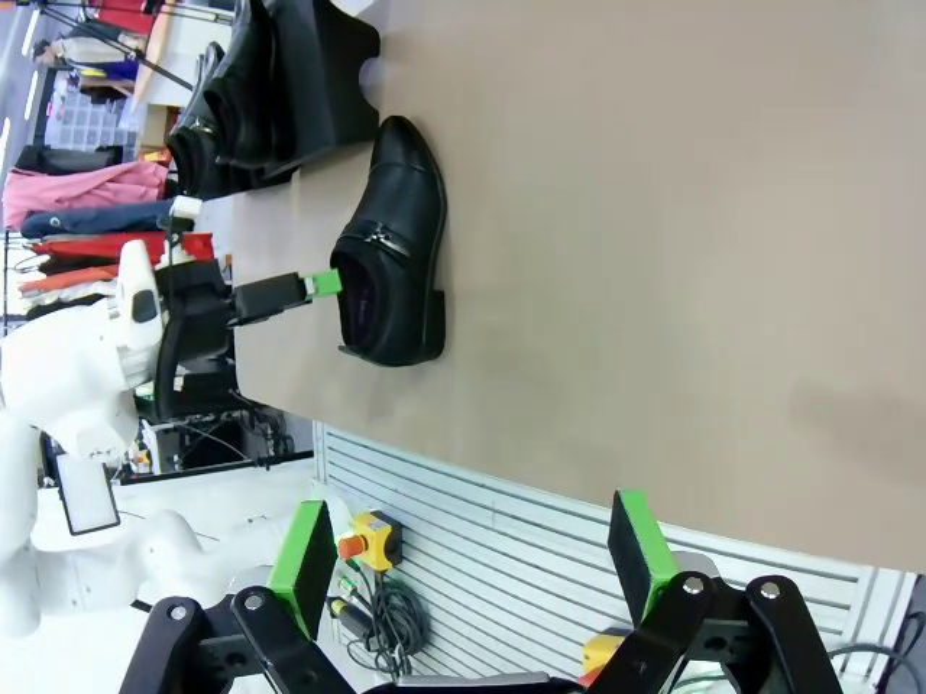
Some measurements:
- Is the shoe thinner than 20 centimetres across?
1: Yes
2: No
- 1
- To be placed on the shoe, does the black stand near x=326, y=87 have to go down or up in the frame?
1: up
2: down
- 2
